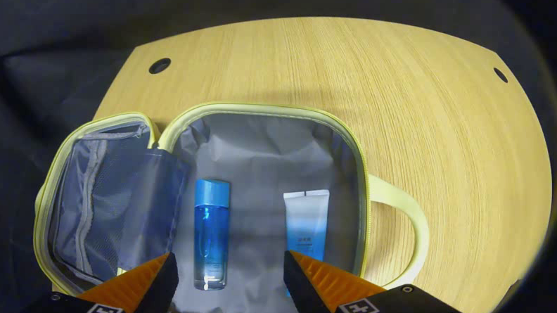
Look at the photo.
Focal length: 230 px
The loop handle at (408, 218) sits 24.2 cm from the camera.
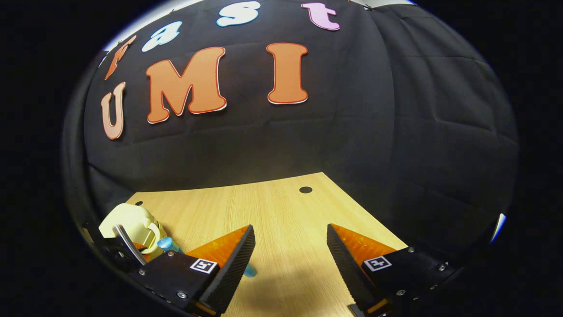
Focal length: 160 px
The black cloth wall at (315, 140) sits 67.6 cm from the camera.
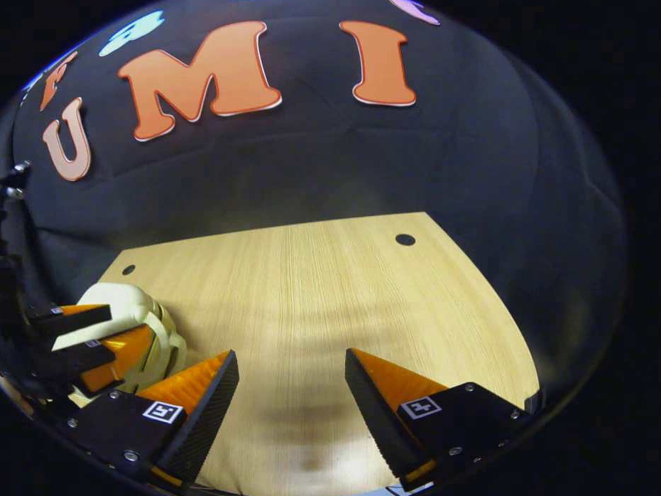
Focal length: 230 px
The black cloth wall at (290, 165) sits 50.5 cm from the camera.
